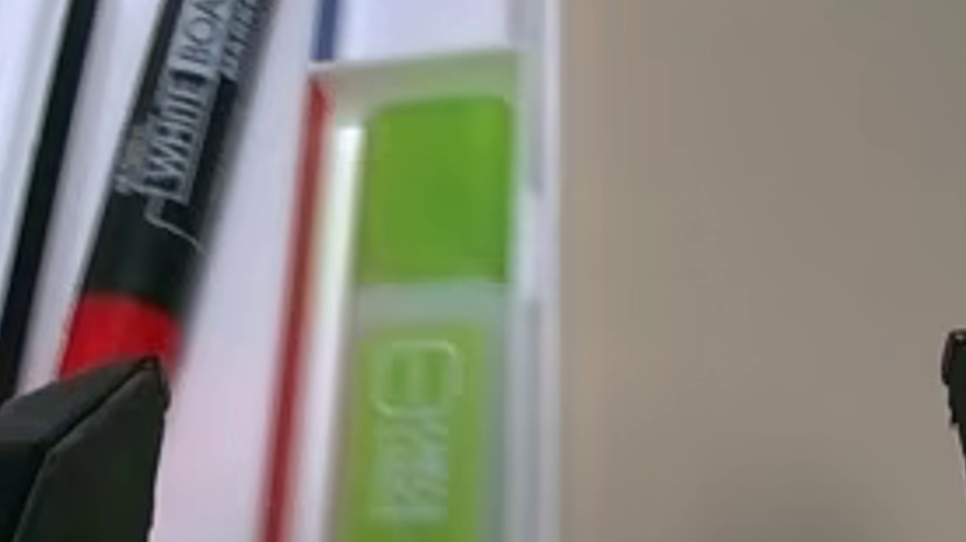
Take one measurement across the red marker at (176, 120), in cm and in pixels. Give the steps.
Real span ≈ 1.6 cm
Edges: (134, 109), (232, 135)
Apparent span = √((232 − 134)² + (135 − 109)²) = 101 px
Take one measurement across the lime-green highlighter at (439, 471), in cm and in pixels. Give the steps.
Real span ≈ 2.2 cm
Edges: (342, 467), (499, 475)
Apparent span = √((499 − 342)² + (475 − 467)²) = 157 px
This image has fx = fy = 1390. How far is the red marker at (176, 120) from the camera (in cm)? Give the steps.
Depth = focal length × real span ÷ apparent span = 1390 × 1.6 ÷ 101 = 22.0 cm
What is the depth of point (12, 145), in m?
0.230
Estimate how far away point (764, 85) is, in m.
0.224
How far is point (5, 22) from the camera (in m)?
0.237
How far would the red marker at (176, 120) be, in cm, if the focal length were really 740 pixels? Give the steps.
Depth = focal length × real span ÷ apparent span = 740 × 1.6 ÷ 101 = 11.7 cm
